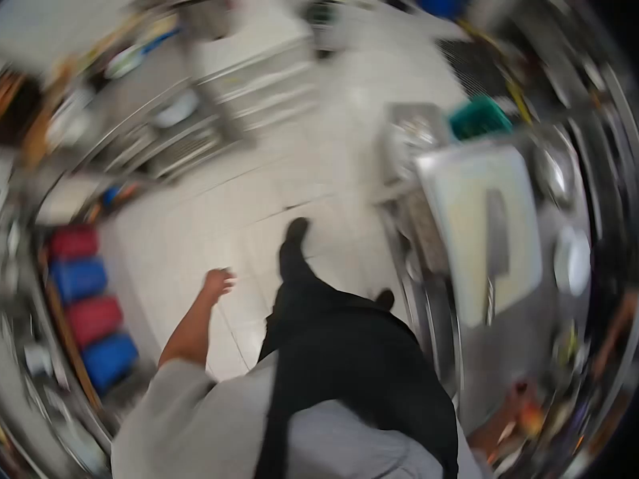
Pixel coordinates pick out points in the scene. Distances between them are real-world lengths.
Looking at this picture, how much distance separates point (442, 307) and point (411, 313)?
409mm

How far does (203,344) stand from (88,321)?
1.448 metres

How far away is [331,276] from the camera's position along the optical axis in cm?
132.9

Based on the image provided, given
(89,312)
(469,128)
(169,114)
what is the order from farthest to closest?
1. (89,312)
2. (469,128)
3. (169,114)

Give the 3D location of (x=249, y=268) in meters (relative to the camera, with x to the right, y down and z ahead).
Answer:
(-0.391, 0.164, 1.342)

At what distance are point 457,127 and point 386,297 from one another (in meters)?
0.974

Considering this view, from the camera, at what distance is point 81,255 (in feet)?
3.424

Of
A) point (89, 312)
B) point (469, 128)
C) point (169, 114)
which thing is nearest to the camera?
point (169, 114)

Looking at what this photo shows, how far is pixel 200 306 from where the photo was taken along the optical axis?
0.508 meters

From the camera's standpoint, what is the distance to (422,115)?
96.3 cm

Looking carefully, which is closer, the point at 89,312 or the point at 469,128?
the point at 469,128

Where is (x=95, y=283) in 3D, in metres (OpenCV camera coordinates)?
(-1.532, 0.322, 1.141)

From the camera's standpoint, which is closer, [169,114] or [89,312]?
[169,114]

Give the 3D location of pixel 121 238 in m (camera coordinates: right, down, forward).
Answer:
(-1.346, 0.000, 1.283)

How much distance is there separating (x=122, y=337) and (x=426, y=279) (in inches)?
81.62

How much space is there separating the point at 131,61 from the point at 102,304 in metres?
1.610

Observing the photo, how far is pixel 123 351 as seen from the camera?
4.292 feet

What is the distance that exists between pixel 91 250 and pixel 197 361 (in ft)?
5.192

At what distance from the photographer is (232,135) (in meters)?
1.101

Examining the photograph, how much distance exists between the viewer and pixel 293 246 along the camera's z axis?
1.246 m

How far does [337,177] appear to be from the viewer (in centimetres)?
129.1

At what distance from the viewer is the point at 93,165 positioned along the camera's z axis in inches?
26.55
